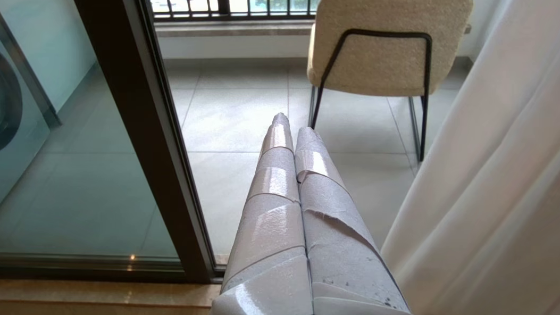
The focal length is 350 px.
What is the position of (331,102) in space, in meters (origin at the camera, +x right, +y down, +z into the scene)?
(0.295, -0.321, 2.064)

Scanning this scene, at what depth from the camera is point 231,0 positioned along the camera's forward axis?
87.52 inches

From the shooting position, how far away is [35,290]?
47.19 inches

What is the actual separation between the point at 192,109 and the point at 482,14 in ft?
5.76

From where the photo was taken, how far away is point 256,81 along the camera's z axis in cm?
224.8

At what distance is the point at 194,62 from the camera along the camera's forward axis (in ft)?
7.91

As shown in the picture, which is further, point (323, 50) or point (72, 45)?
point (323, 50)

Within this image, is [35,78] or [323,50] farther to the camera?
[323,50]

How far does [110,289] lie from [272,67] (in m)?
1.69

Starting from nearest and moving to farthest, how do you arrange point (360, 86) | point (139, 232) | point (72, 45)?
1. point (72, 45)
2. point (139, 232)
3. point (360, 86)

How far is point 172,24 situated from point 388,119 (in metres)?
1.49

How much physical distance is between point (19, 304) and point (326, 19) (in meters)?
1.52

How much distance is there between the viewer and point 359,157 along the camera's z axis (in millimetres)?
1738

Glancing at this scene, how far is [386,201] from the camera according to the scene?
1539mm

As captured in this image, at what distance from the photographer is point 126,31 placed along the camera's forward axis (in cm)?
58.2

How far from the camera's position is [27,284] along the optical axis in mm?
1209

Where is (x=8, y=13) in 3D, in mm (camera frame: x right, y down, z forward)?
(-472, -250, 578)

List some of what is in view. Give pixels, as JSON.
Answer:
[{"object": "curtains", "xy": [508, 185]}]
